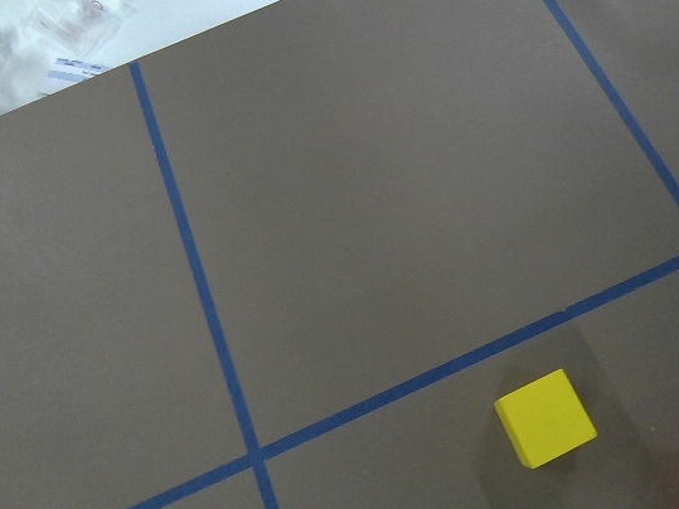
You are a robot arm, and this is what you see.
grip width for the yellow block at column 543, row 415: 54 millimetres
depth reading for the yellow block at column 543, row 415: 406 millimetres
